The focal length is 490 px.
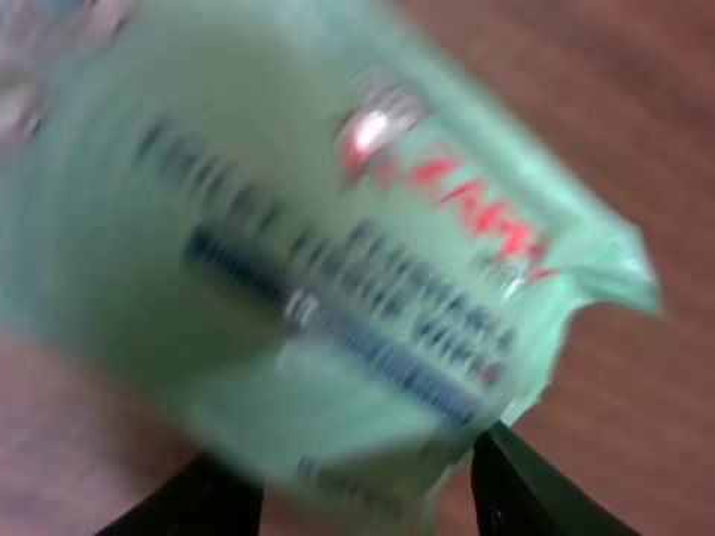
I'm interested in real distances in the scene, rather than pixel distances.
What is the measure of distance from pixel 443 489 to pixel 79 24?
0.12 m

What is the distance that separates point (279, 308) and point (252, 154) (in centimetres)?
3.0

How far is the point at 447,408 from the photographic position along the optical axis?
10.9 cm

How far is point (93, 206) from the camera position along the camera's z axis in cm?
8.4

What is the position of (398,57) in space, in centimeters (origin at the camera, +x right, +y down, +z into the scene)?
(0.8, -4.1, 9.3)

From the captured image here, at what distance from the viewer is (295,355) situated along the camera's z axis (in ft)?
0.32

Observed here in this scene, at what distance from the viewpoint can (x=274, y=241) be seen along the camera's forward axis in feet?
0.30

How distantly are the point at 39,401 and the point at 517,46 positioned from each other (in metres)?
0.11

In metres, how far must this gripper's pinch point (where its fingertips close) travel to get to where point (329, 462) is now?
0.01

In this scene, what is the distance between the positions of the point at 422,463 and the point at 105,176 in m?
0.09

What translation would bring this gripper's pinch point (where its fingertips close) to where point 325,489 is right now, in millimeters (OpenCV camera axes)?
(-8, 14, 10)

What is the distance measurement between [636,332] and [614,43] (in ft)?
0.22

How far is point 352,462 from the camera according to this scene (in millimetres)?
105

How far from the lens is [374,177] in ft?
0.32

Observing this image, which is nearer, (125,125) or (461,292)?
(125,125)

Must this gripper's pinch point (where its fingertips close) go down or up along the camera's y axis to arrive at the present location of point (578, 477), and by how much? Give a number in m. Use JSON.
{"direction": "down", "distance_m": 0.019}

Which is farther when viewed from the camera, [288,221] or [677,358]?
[677,358]

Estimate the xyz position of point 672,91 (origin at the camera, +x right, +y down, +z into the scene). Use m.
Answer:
(0.071, -0.040, 0.106)

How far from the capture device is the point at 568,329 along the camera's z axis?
11.5 cm

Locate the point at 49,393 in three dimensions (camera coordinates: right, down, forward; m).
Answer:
(-0.055, 0.023, 0.087)

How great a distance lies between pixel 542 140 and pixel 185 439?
95 millimetres

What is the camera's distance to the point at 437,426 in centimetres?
11.0

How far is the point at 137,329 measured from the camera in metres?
0.09

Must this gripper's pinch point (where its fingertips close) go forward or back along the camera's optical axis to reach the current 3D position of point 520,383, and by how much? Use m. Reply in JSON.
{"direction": "forward", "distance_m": 0.020}

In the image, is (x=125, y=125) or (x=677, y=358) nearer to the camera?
(x=125, y=125)
